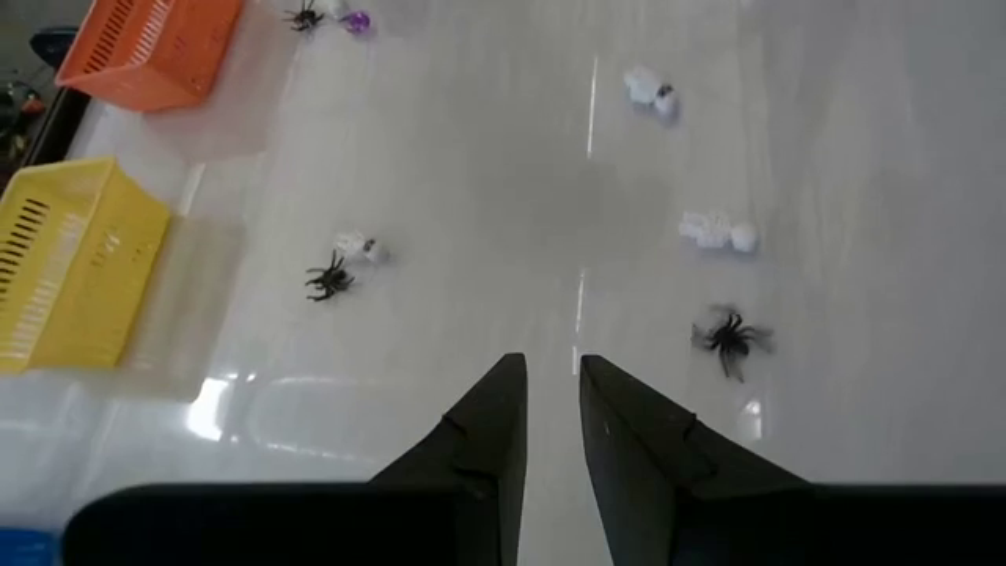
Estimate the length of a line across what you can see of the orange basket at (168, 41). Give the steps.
Real size ≈ 12.3 cm
Edge pixels: (68, 55), (222, 55)
Size in the image = 222 − 68 = 154 px
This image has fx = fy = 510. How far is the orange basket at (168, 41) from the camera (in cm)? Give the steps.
Depth = focal length × real size ÷ size in the image = 510 × 12.3 ÷ 154 = 40.7 cm
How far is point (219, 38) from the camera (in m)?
0.44
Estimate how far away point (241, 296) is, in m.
0.34
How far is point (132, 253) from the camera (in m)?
0.36
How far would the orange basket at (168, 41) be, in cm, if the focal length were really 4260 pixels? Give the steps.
Depth = focal length × real size ÷ size in the image = 4260 × 12.3 ÷ 154 = 340.2 cm
